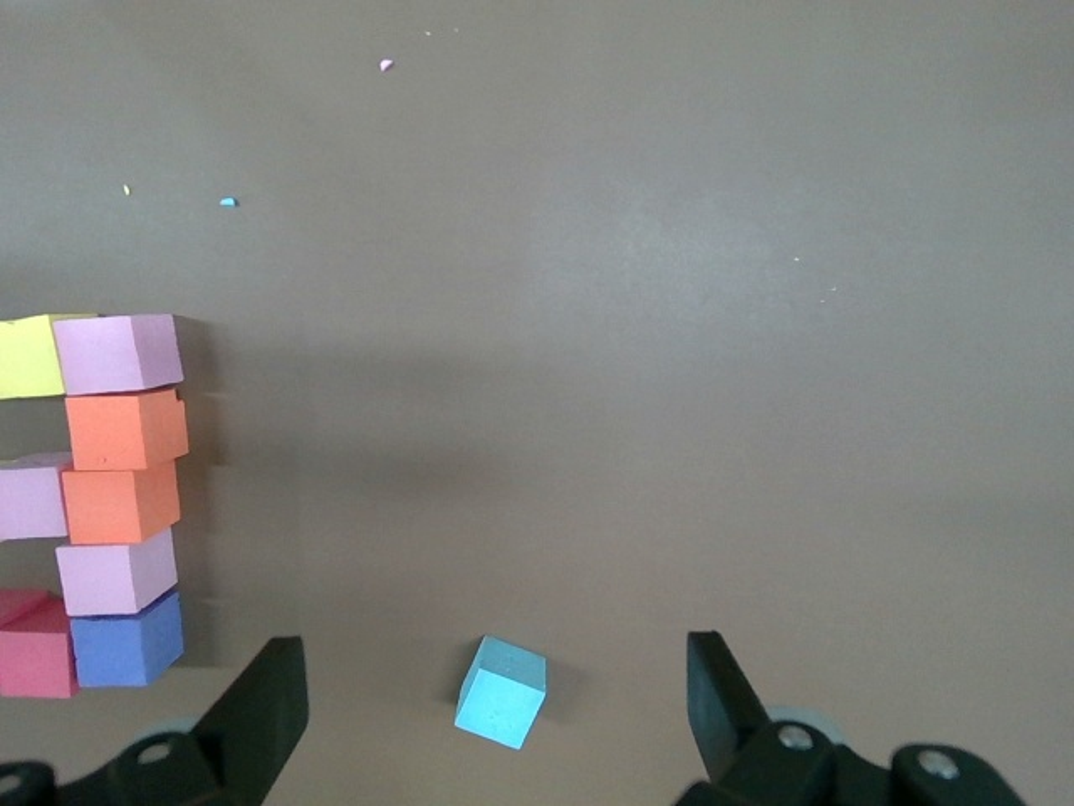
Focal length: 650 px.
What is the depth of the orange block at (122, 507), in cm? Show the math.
Real size ≈ 6.0 cm
Edges: (119, 471), (125, 543)
Size in the image = √((125 − 119)² + (543 − 471)²) = 72 px
Distance = focal length × real size ÷ size in the image = 650 × 6.0 ÷ 72 = 54.2 cm
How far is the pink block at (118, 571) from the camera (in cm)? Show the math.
Real size ≈ 5.9 cm
Edges: (114, 546), (125, 614)
Size in the image = √((125 − 114)² + (614 − 546)²) = 69 px
Distance = focal length × real size ÷ size in the image = 650 × 5.9 ÷ 69 = 55.6 cm
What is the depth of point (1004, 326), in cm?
55.2
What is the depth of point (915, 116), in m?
0.529
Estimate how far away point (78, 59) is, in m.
0.528
